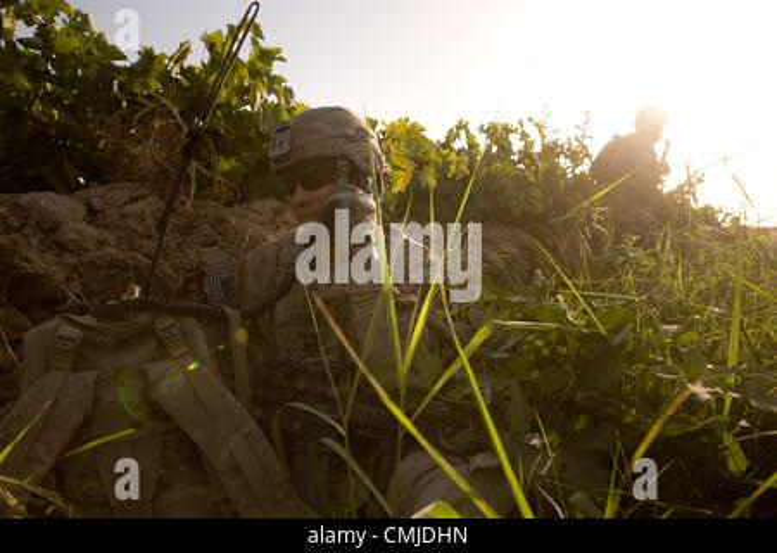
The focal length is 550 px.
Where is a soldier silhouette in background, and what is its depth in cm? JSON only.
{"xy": [634, 175], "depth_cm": 378.4}
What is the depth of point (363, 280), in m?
1.292
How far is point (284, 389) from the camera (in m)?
1.265
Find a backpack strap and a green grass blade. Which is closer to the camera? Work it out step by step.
Backpack strap: at (220, 431), depth ≈ 112.4 cm
Green grass blade: at (404, 419), depth ≈ 68.8 cm
Comparison: 68.8 < 112.4
Closer to the camera: green grass blade
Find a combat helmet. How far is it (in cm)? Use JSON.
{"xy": [328, 142], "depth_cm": 137.5}
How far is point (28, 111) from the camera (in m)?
1.734
